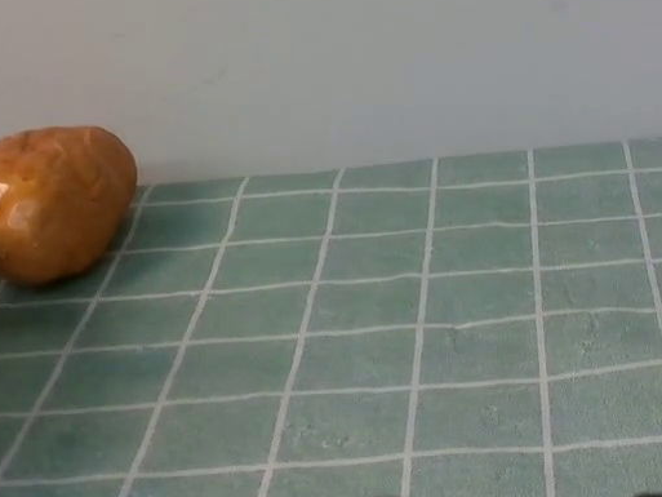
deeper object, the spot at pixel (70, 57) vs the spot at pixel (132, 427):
The spot at pixel (70, 57)
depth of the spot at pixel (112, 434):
44 centimeters
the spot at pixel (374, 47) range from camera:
58 centimeters
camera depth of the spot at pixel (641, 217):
52 centimeters
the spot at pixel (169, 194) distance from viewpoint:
62 centimeters
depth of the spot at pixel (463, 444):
40 centimeters
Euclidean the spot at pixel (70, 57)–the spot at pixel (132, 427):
23 centimeters
